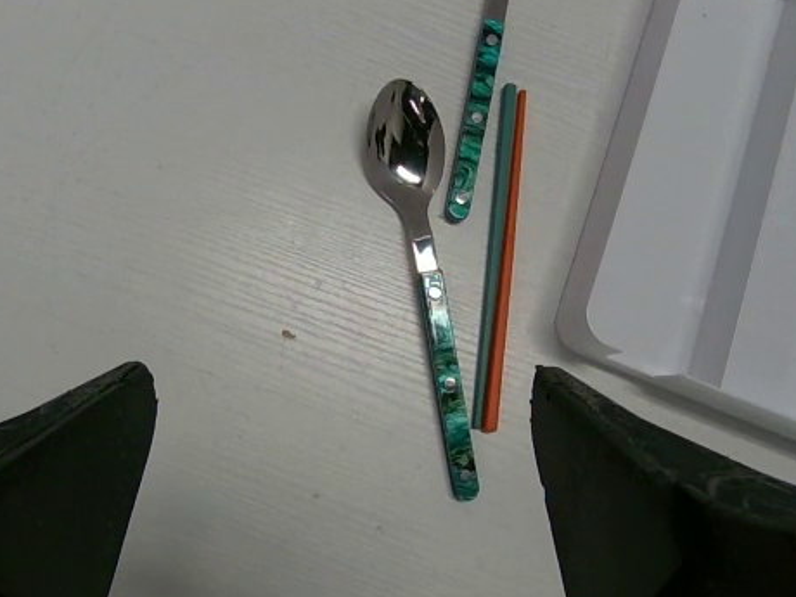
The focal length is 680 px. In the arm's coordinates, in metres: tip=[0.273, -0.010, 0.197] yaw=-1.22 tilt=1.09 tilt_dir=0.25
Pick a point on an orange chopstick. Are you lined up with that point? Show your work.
Orange chopstick: at (490, 416)
Where the gripper would land, going straight down: (283, 412)
Error right in the image ≈ 0.104 m
Error up in the image ≈ -0.001 m
Image right, in the arm's axes = (cos(yaw), sin(yaw)) = (cos(-1.22), sin(-1.22)) = (0.344, -0.939)
Image up, in the arm's axes = (-sin(yaw), cos(yaw)) = (0.939, 0.344)
Move = error right × image right + error up × image up = 0.104 × (0.344, -0.939) + (-0.001) × (0.939, 0.344) = (0.035, -0.098) m
Target = tip + move = (0.273, -0.010) + (0.035, -0.098) = (0.308, -0.108) m
Length of the move = √(0.035² + (-0.098)²) = 0.104 m
Lined up (within 0.02 m)? 0.104 ≥ 0.02, so no
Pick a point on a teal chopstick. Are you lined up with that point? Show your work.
Teal chopstick: at (506, 141)
Where the gripper would land, going straight down: (283, 412)
Error right in the image ≈ 0.116 m
Error up in the image ≈ 0.147 m
Image right, in the arm's axes = (cos(yaw), sin(yaw)) = (cos(-1.22), sin(-1.22)) = (0.344, -0.939)
Image up, in the arm's axes = (-sin(yaw), cos(yaw)) = (0.939, 0.344)
Move = error right × image right + error up × image up = 0.116 × (0.344, -0.939) + 0.147 × (0.939, 0.344) = (0.178, -0.058) m
Target = tip + move = (0.273, -0.010) + (0.178, -0.058) = (0.451, -0.068) m
Length of the move = √(0.178² + (-0.058)²) = 0.187 m
Lined up (within 0.02 m)? 0.187 ≥ 0.02, so no
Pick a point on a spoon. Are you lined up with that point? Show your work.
Spoon: at (405, 144)
Where the gripper would land, going straight down: (283, 412)
Error right in the image ≈ 0.056 m
Error up in the image ≈ 0.133 m
Image right, in the arm's axes = (cos(yaw), sin(yaw)) = (cos(-1.22), sin(-1.22)) = (0.344, -0.939)
Image up, in the arm's axes = (-sin(yaw), cos(yaw)) = (0.939, 0.344)
Move = error right × image right + error up × image up = 0.056 × (0.344, -0.939) + 0.133 × (0.939, 0.344) = (0.144, -0.007) m
Target = tip + move = (0.273, -0.010) + (0.144, -0.007) = (0.417, -0.017) m
Length of the move = √(0.144² + (-0.007)²) = 0.144 m
Lined up (within 0.02 m)? 0.144 ≥ 0.02, so no
